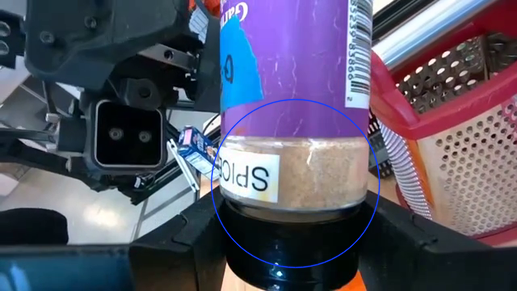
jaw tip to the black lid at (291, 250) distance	4.1 centimeters
